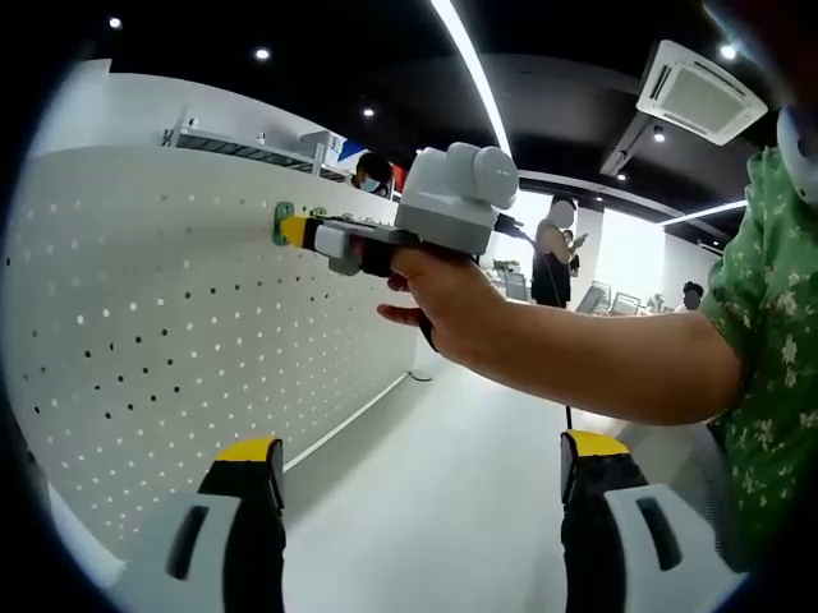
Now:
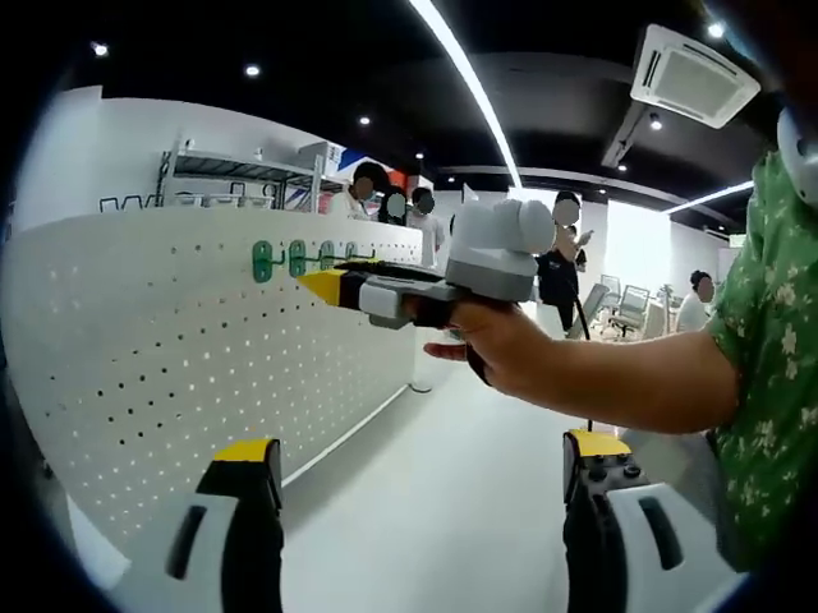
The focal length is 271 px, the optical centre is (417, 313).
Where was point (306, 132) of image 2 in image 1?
[308, 120]
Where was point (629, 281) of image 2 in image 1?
[620, 289]
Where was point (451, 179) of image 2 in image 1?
hidden
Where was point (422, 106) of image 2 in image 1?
[426, 102]
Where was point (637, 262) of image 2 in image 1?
[629, 271]
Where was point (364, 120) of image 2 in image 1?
[368, 112]
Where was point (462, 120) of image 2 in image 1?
[464, 119]
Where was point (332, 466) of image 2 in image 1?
[334, 453]
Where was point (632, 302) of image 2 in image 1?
[622, 309]
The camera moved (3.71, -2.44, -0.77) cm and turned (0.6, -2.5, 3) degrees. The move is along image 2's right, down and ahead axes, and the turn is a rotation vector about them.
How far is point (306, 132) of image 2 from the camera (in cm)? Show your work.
Match in image 1: (308, 120)
Lens distortion: too large to triangulate
Estimated depth ≈ 261.8 cm
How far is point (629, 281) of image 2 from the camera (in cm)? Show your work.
Match in image 1: (620, 289)
Lens distortion: too large to triangulate
Estimated depth ≈ 440.4 cm
